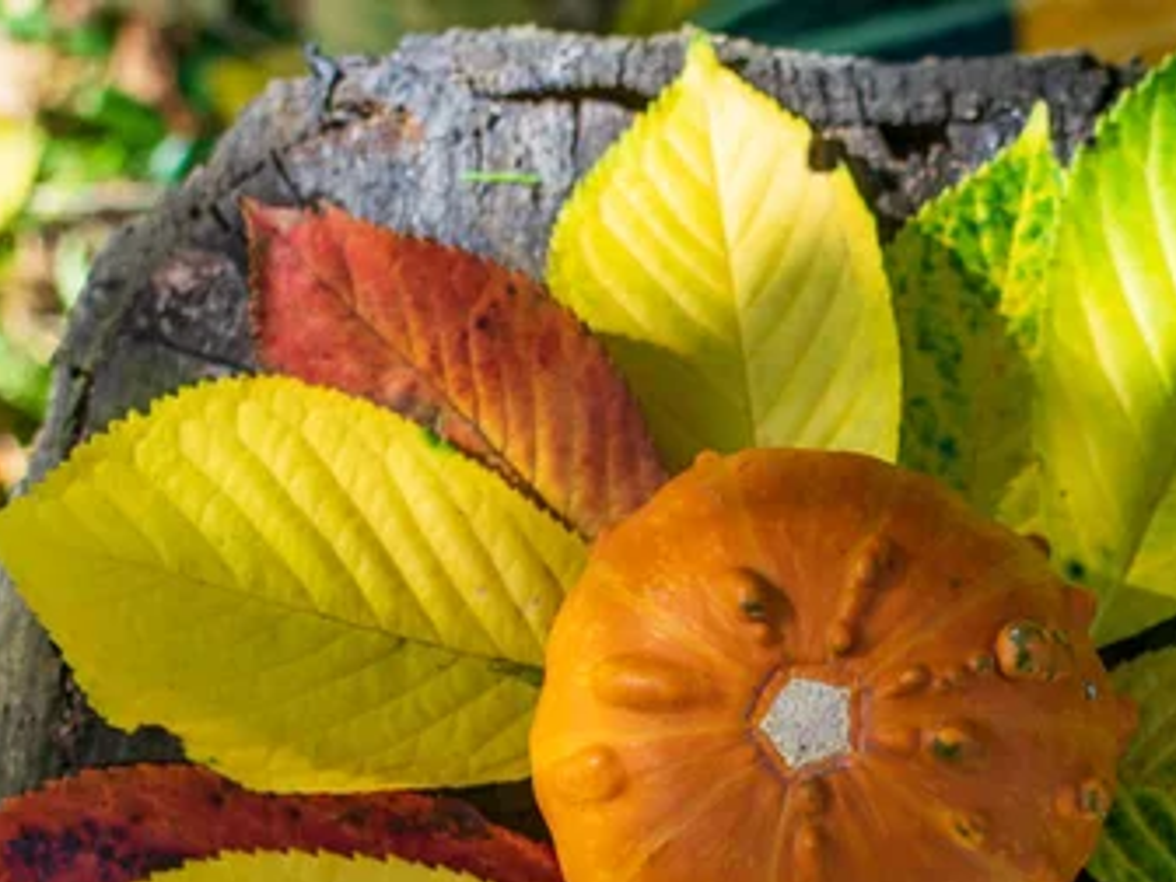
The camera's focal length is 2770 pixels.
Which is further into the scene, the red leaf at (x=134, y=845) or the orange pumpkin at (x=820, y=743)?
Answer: red leaf
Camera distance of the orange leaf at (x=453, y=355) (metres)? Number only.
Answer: 0.465
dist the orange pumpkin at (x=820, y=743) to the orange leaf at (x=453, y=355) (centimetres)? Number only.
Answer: 11.0
